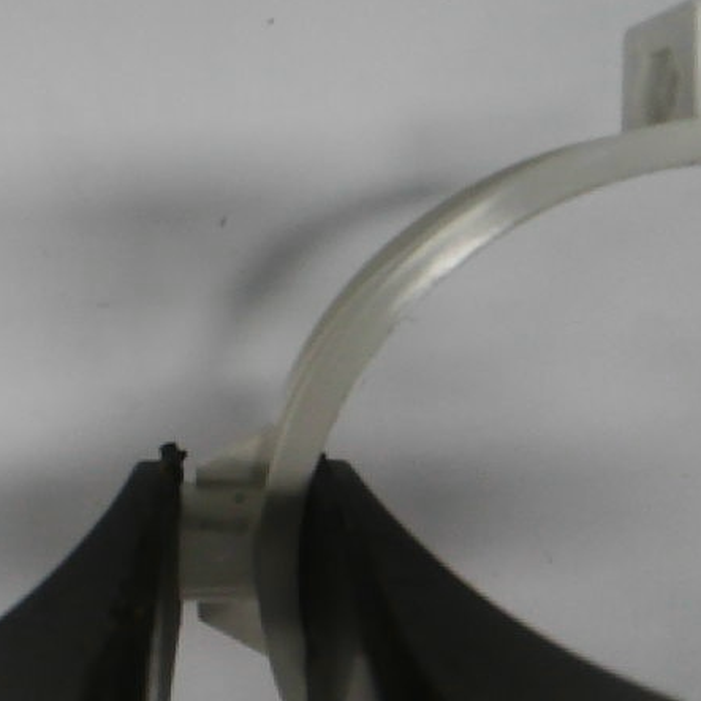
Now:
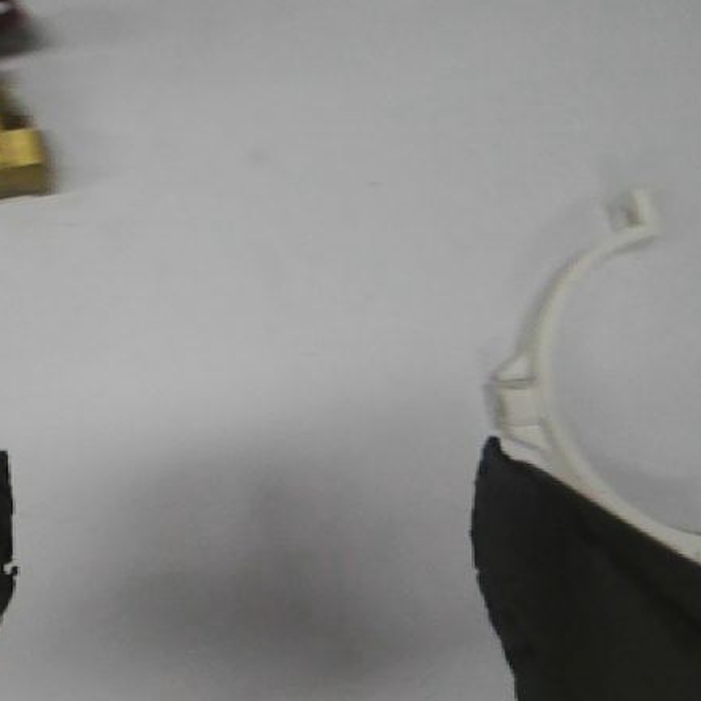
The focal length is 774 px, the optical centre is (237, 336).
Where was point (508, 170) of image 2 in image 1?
[515, 48]
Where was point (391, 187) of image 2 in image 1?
[321, 46]
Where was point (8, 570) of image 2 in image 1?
on the gripper
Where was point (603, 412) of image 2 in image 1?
[565, 450]
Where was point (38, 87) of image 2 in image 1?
out of view
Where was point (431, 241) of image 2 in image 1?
[368, 150]
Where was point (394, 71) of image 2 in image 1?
out of view
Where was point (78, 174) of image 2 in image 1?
out of view
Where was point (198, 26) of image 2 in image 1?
out of view
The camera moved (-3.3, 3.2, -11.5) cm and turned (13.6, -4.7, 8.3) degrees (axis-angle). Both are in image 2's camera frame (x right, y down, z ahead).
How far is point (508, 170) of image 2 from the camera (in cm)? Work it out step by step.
In image 1: (515, 48)
Lens distortion: small
Without the rotation = (515, 48) rotated by (-13.6, 4.7, -8.3) degrees = (538, 198)
Disparity in x = 538 − 508 = 30 px
Pixels from centre = 538 − 237 = 301 px
Depth = (focal length × move right − pixels from centre × move ahead) ÷ disparity = (774 × (-3.3) − 301 × (-11.5)) ÷ 30 = (-2554.2 − (-3461.5)) ÷ 30 = 907.3 ÷ 30 = 30.2 cm
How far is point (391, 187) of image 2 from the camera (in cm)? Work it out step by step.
In image 1: (321, 46)
Lens distortion: small
Without the rotation = (321, 46) rotated by (-13.6, 4.7, -8.3) degrees = (351, 227)
Disparity in x = 351 − 391 = -40 px
Pixels from centre = 351 − 237 = 114 px
Depth = (focal length × move right − pixels from centre × move ahead) ÷ disparity = (774 × (-3.3) − 114 × (-11.5)) ÷ (-40) = (-2554.2 − (-1311)) ÷ (-40) = -1243.2 ÷ (-40) = 31.1 cm
